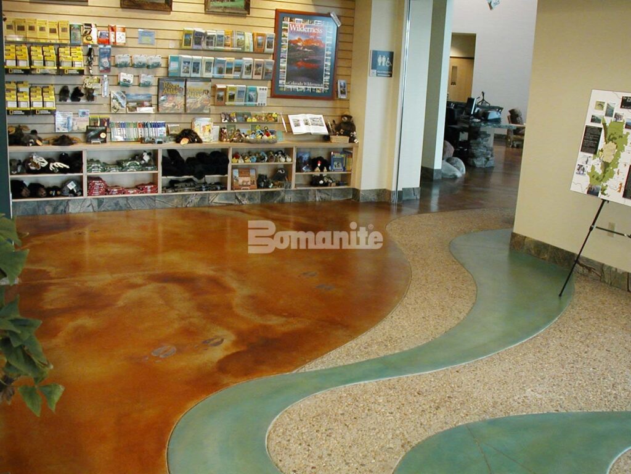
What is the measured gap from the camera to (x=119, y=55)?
8.10 meters

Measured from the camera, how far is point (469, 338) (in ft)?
16.3

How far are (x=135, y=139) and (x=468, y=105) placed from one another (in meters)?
9.86

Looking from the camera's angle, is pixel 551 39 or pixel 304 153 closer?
pixel 551 39

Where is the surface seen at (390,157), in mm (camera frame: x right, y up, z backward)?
(1112, 1166, -9766)

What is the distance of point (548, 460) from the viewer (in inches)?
136

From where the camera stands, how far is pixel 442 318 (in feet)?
17.5

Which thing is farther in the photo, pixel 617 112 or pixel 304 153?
pixel 304 153

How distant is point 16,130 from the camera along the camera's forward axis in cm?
769

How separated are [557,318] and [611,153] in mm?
1487

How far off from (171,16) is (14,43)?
1901mm

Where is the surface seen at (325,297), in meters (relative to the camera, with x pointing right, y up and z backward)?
(0.08, -0.53, -5.75)

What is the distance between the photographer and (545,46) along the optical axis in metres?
6.74

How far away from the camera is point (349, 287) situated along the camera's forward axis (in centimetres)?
606

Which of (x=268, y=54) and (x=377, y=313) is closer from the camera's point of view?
(x=377, y=313)

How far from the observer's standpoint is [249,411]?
3812 millimetres

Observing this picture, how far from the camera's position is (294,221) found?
8.34 m

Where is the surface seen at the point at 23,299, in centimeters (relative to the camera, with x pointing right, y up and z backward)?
(-234, -50, -530)

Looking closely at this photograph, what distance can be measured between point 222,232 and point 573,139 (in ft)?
12.8

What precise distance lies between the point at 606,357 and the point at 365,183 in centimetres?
546

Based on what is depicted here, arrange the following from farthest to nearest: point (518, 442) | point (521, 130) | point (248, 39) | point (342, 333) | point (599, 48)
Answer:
point (521, 130) → point (248, 39) → point (599, 48) → point (342, 333) → point (518, 442)

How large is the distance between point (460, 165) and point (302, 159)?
4.72 meters

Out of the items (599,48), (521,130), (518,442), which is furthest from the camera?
(521,130)
